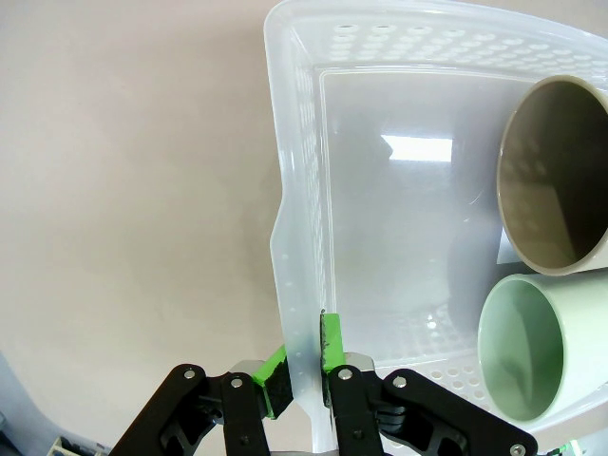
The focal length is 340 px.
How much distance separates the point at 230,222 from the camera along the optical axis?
197mm

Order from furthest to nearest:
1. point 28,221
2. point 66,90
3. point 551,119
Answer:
point 28,221
point 66,90
point 551,119

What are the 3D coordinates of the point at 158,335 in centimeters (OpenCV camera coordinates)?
(-11.1, 7.9, 23.9)

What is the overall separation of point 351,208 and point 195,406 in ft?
0.434

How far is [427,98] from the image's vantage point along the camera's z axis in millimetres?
159

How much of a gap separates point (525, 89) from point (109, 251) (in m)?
0.279

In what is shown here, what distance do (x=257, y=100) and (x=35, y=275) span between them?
0.780 feet

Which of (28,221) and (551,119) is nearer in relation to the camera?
(551,119)

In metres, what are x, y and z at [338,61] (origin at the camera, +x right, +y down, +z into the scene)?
(0.017, -0.084, 0.153)

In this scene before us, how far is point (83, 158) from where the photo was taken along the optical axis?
0.608ft

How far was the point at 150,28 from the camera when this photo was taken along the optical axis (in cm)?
15.3

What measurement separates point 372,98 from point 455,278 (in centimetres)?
12.3

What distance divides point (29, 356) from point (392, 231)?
39.1cm

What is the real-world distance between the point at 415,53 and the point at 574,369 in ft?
0.522

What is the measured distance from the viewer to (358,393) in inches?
3.55

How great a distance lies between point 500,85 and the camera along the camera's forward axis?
0.150 meters

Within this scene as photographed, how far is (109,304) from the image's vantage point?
231 millimetres

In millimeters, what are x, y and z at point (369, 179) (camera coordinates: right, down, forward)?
(35, -29, 181)

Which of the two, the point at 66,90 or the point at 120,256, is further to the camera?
the point at 120,256

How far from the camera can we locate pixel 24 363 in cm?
28.5

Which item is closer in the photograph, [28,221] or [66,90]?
[66,90]

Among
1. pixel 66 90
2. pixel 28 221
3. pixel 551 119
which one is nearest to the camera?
pixel 551 119

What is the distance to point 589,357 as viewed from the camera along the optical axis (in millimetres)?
111
